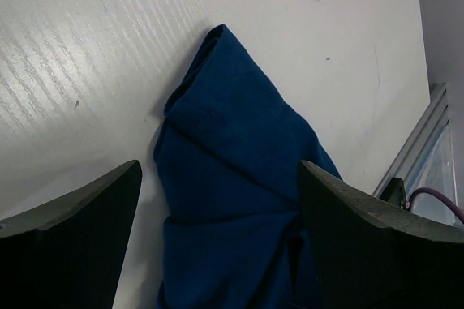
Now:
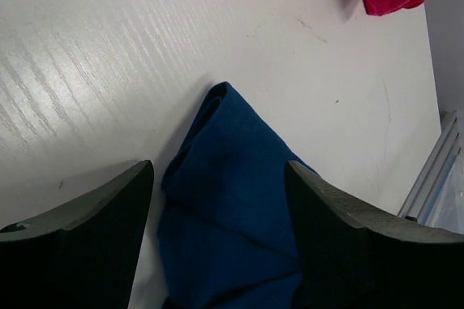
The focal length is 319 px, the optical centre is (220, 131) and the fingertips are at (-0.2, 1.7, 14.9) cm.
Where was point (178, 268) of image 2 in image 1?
[178, 188]
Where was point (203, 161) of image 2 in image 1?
[202, 94]
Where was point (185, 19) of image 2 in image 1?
out of view
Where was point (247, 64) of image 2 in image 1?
[243, 12]
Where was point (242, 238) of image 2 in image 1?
[237, 172]
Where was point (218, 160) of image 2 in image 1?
[216, 95]
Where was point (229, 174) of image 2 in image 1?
[225, 109]
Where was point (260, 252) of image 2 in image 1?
[254, 187]
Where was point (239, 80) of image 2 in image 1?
[235, 26]
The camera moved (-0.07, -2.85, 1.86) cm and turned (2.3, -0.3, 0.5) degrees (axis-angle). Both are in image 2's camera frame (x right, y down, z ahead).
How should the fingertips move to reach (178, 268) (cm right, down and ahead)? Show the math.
Same point in image 1: (178, 188)
Lens distortion: small
Corrected for the turn = (178, 188) rotated by (-2.3, 0.3, -0.5) degrees = (180, 202)
Shift in y = 202 - 268 = -66 px
Pixels from centre = 202 - 131 = 71 px
Depth = (focal length * move down - pixels from centre * move ahead) / shift = (319 * (-2.85) - 71 * 1.86) / (-66) = (-909.15 - 132.06) / (-66) = -1041.21 / (-66) = 15.8 cm
Right of the camera = (x - centre x) * depth / focal length = (178 - 220) * 15.8 / 319 = -2.1 cm
Down from the camera = (y - centre y) * depth / focal length = (268 - 131) * 15.8 / 319 = 6.8 cm
Offset = (right, down, depth) - fingertips = (-2.1, 6.8, 15.8) - (-0.2, 1.7, 14.9) = (-1.9, 5.1, 0.9) cm
Between the fingers? no
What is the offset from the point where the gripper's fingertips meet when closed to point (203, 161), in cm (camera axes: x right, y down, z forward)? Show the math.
Same point in image 1: (202, 94)
Lens distortion: small
Corrected for the turn = (202, 94) rotated by (-2.3, 0.3, -0.5) degrees = (203, 107)
Shift in y = 107 - 161 = -54 px
Pixels from centre = 107 - 131 = -24 px
Depth = (focal length * move down - pixels from centre * move ahead) / shift = (319 * (-2.85) - (-24) * 1.86) / (-54) = (-909.15 - (-44.64)) / (-54) = -864.51 / (-54) = 16.0 cm
Right of the camera = (x - centre x) * depth / focal length = (203 - 220) * 16.0 / 319 = -0.9 cm
Down from the camera = (y - centre y) * depth / focal length = (161 - 131) * 16.0 / 319 = 1.5 cm
Offset = (right, down, depth) - fingertips = (-0.9, 1.5, 16.0) - (-0.2, 1.7, 14.9) = (-0.7, -0.2, 1.1) cm
Between the fingers? maybe
